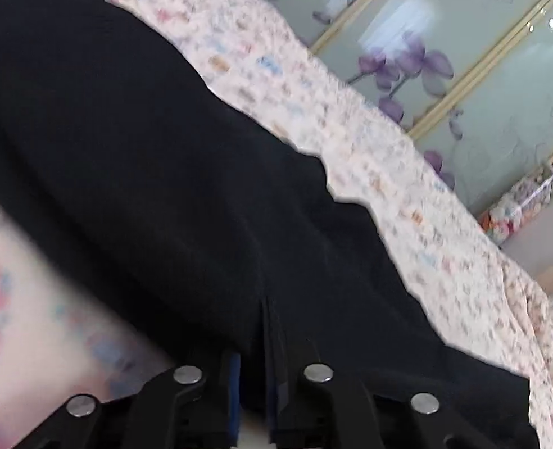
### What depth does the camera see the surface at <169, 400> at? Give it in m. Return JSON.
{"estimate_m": 0.065}

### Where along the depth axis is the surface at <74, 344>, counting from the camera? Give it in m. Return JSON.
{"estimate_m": 0.092}

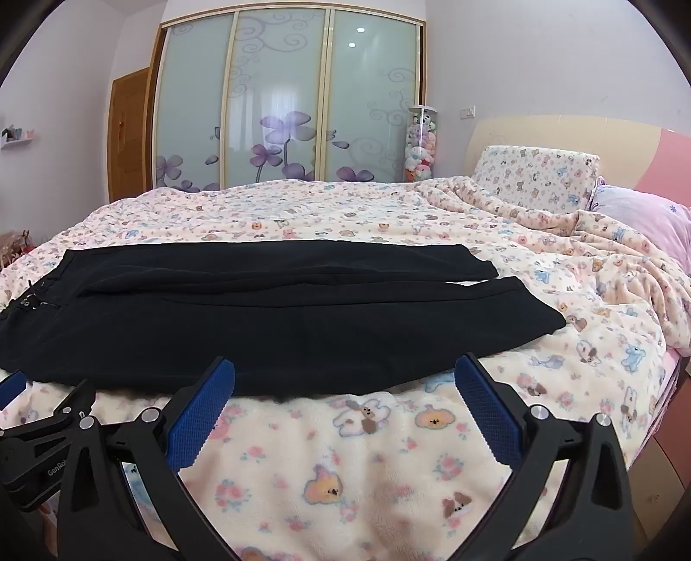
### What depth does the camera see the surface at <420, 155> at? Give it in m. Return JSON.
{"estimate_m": 1.874}

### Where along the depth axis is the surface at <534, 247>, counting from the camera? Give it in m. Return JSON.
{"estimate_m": 0.537}

